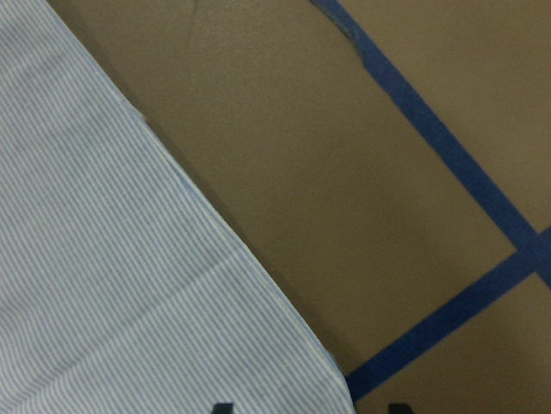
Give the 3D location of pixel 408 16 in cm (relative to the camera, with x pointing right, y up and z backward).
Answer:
(5.6, 8.1, -17.0)

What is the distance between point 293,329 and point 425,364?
0.173ft

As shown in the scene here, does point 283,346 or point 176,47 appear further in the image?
point 176,47

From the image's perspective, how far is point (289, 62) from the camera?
0.572 ft

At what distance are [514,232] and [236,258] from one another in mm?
111

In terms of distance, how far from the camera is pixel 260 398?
0.515 feet

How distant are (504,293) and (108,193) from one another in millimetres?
169

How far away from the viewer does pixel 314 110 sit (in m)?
0.171

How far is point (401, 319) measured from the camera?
0.514 feet

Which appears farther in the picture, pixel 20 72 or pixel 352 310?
pixel 20 72

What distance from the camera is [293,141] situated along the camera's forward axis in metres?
0.170

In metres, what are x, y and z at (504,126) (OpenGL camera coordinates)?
(0.091, 0.032, -0.160)

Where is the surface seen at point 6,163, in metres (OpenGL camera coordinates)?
(-0.126, 0.020, -0.185)

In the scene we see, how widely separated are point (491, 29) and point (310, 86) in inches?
3.07

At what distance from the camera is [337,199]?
0.165 metres

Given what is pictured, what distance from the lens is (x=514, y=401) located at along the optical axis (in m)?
0.148

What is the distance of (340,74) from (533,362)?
136 mm

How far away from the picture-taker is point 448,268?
0.514 ft

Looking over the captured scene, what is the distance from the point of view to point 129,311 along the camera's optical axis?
16.9 cm

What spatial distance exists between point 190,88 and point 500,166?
13.5 centimetres
